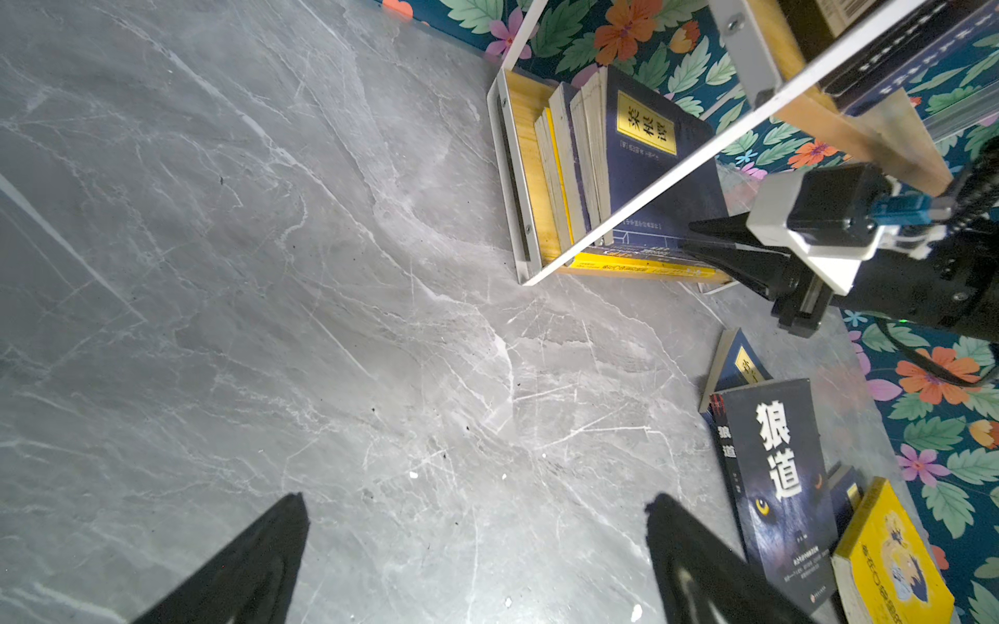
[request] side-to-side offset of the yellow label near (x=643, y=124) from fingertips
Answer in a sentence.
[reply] The lateral offset of the yellow label near (x=643, y=124) from the gripper fingertips is 0.148 meters to the right.
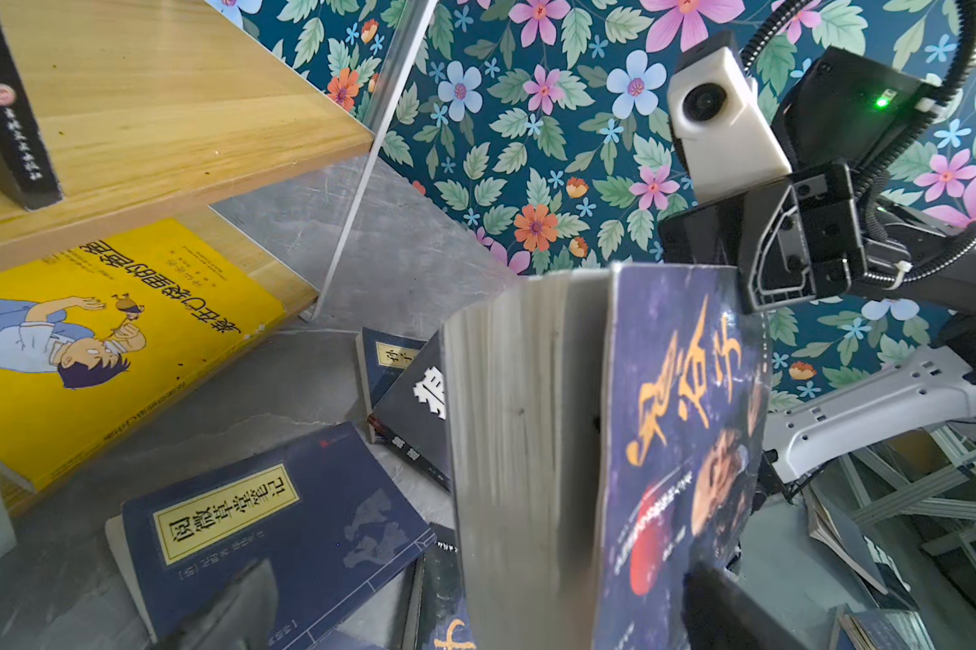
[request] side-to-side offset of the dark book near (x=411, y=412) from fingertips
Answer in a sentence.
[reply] The lateral offset of the dark book near (x=411, y=412) from the gripper fingertips is 0.068 meters to the left.
